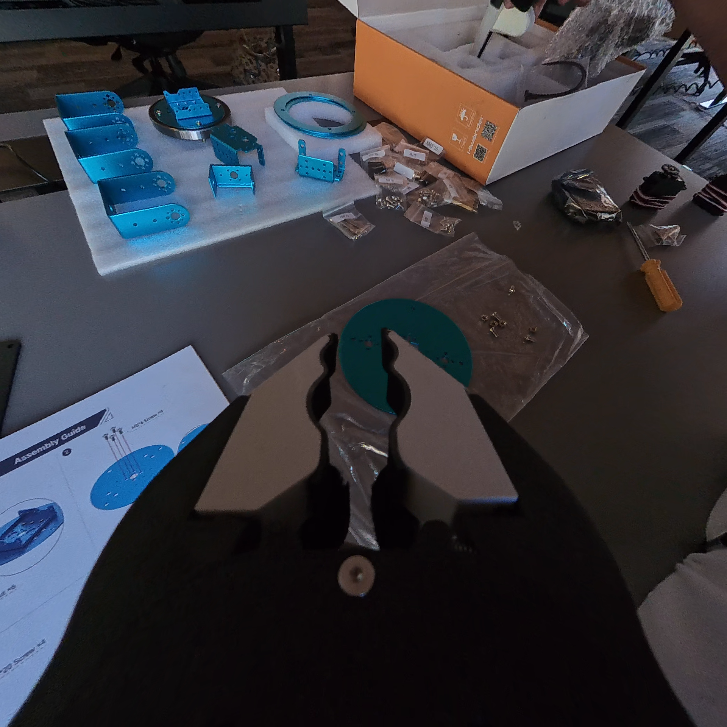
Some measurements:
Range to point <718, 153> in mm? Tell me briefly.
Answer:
Point <718, 153> sits about 2285 mm away.
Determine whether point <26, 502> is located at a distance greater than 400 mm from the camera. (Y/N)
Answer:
N
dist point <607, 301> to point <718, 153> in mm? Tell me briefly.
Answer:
It's about 3435 mm.
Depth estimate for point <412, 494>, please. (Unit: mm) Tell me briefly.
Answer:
Somewhere near 71 mm.
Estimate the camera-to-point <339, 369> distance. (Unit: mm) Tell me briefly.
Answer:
I'd say 260 mm.
